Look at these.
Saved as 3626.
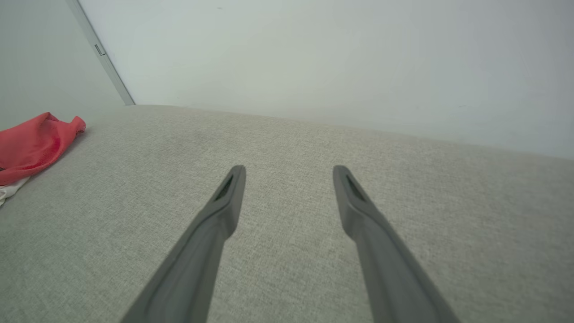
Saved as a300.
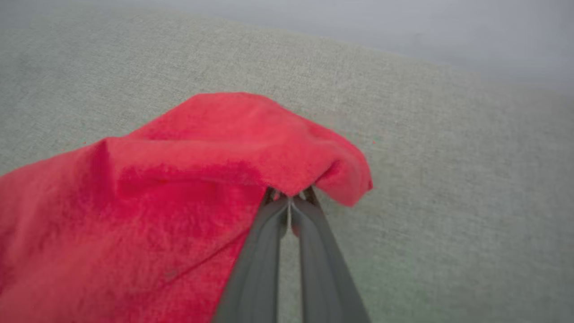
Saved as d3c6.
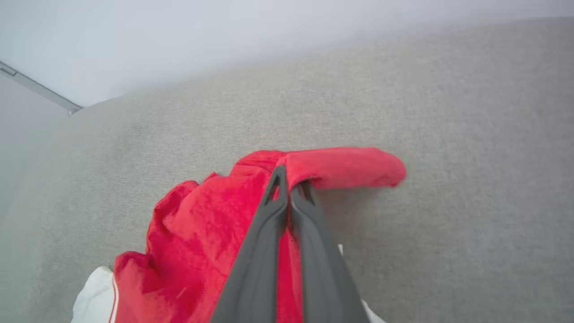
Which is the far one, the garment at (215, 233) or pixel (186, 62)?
Pixel (186, 62).
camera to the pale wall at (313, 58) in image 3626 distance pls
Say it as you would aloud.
Forty-four centimetres.
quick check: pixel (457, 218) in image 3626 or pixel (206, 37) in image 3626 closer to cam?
Pixel (457, 218) in image 3626.
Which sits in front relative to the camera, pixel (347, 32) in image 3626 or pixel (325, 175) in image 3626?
Pixel (325, 175) in image 3626.
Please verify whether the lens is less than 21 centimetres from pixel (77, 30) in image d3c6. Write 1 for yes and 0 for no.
0
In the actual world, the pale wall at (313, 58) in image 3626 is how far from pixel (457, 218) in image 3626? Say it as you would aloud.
Thirty-seven centimetres.
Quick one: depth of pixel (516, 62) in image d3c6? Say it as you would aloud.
Twenty-two centimetres.
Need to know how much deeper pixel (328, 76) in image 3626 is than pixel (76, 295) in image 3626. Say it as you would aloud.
Twenty-nine centimetres.
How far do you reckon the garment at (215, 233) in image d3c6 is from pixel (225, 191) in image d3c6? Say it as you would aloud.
Four centimetres.
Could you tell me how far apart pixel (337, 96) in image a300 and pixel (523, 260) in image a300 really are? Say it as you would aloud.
Fifteen centimetres.
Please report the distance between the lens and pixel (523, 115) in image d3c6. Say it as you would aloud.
Twenty centimetres.
